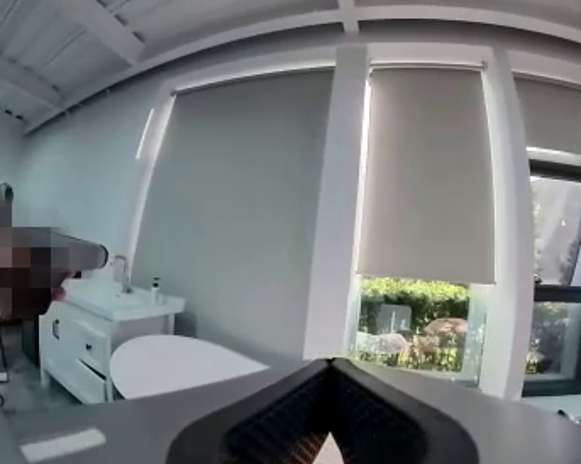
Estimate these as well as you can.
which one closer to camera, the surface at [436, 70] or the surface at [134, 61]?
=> surface at [436, 70]
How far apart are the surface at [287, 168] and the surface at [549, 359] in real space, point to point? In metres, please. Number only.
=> 2.17
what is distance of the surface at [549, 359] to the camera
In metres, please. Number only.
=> 1.01
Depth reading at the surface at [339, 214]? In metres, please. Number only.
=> 1.29
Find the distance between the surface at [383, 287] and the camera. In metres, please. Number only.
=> 1.48
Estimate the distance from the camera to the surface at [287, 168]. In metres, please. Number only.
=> 1.63
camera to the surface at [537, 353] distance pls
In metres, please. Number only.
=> 1.06
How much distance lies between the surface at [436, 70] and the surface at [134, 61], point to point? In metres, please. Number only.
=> 2.52
